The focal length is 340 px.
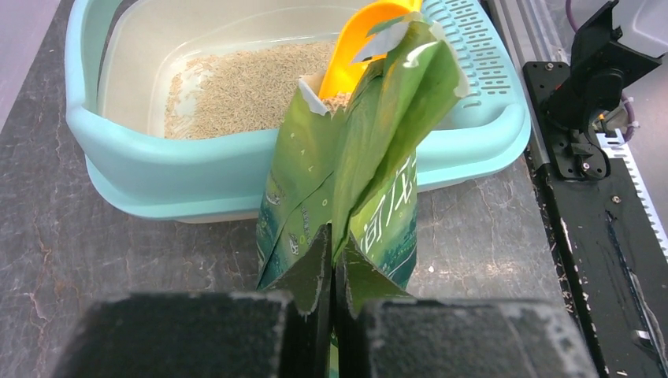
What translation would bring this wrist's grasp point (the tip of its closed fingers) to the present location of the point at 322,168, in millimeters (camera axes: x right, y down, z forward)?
(-8, -30, 42)

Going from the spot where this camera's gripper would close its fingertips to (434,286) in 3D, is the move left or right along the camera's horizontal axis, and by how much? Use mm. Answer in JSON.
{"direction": "right", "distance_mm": 110}

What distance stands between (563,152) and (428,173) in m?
0.247

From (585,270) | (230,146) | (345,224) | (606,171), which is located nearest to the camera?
(345,224)

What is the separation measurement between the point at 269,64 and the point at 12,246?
1.266 ft

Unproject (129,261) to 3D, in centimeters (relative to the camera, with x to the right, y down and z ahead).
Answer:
(-24.0, 8.2, 38.5)

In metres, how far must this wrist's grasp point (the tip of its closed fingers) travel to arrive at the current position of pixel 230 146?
0.155

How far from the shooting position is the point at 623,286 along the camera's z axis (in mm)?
393

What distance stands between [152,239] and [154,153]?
18.0 centimetres

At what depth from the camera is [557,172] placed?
0.449m

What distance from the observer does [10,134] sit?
446mm

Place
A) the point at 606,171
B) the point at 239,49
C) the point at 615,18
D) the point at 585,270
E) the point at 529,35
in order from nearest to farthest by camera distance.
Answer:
the point at 615,18
the point at 585,270
the point at 606,171
the point at 239,49
the point at 529,35

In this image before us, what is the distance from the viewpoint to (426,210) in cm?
42.6

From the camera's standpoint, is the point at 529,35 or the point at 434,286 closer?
the point at 434,286

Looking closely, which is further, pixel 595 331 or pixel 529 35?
pixel 529 35

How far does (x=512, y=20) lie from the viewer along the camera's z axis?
567 millimetres

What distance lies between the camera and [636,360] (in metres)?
0.362

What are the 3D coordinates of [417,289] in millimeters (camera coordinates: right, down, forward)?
(89, 113, 386)

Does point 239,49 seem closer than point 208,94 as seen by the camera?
No

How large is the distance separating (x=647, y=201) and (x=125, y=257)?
25.62 inches

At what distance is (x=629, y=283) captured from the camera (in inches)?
15.53

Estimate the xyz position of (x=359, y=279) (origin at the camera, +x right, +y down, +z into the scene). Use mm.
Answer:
(5, 23, 87)

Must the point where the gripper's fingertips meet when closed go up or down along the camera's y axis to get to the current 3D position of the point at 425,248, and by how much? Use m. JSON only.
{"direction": "down", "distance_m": 0.051}

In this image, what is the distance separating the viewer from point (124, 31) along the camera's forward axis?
1.356 feet

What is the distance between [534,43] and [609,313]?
412mm

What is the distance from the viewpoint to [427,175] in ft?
1.103
